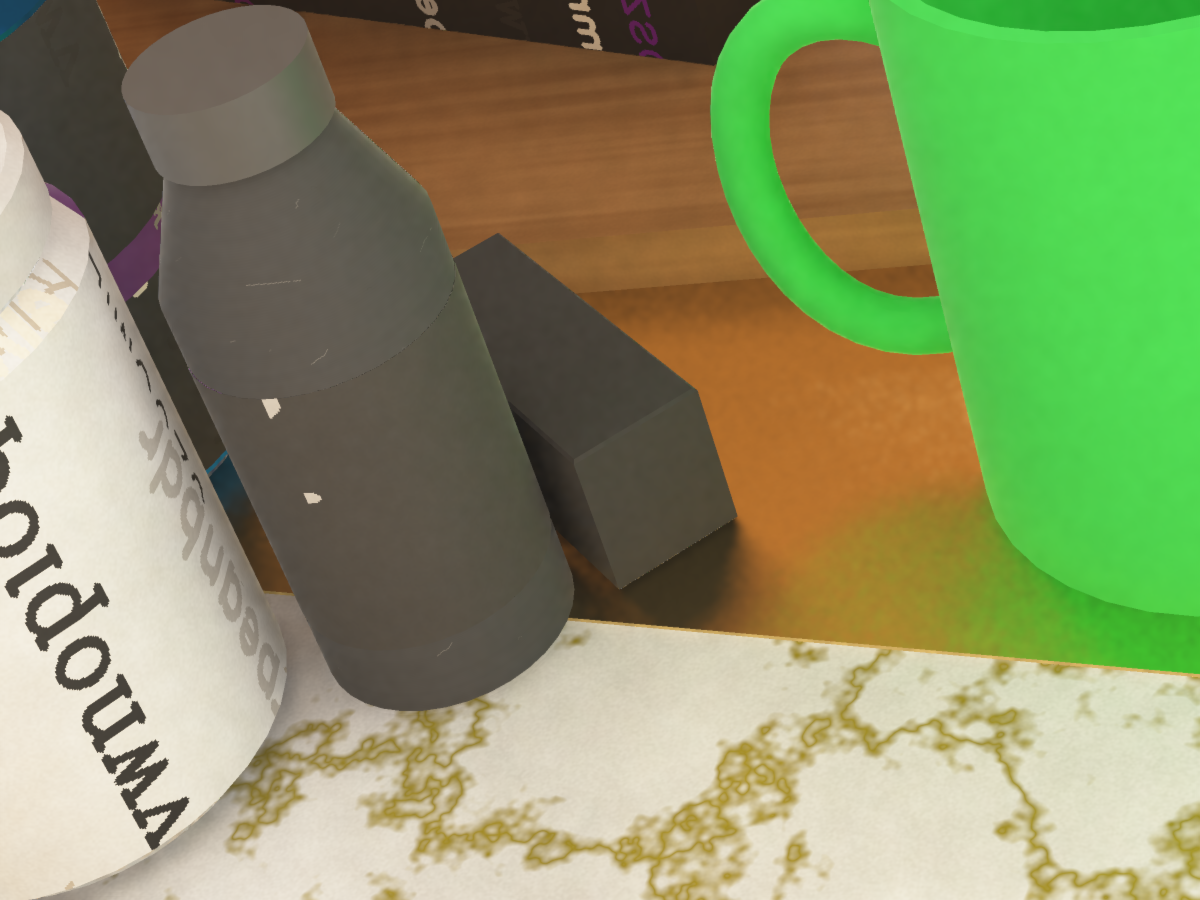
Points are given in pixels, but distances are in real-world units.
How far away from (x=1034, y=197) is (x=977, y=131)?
0.041ft

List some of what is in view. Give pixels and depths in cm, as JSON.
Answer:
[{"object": "mug", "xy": [1025, 255], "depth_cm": 38.9}]

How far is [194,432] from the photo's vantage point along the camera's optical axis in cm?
51.5

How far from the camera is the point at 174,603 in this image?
0.428 meters

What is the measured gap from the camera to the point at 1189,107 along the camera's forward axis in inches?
14.22

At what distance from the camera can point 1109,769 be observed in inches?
15.90

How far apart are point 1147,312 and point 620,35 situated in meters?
0.220

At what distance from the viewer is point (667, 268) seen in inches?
20.91

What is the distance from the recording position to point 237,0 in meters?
0.653

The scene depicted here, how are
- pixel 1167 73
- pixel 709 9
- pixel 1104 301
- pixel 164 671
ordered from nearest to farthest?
pixel 1167 73 < pixel 1104 301 < pixel 164 671 < pixel 709 9

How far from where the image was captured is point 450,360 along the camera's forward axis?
42.3 centimetres

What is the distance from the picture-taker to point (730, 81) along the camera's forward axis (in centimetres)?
43.1

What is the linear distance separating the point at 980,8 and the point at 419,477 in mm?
120

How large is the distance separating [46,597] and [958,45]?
0.531ft

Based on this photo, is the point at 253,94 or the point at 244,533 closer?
the point at 253,94

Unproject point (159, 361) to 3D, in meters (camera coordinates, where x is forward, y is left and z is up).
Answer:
(0.504, 0.084, 0.017)

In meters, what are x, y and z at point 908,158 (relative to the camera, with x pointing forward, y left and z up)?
(0.411, -0.048, 0.045)

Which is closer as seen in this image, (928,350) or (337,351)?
(337,351)
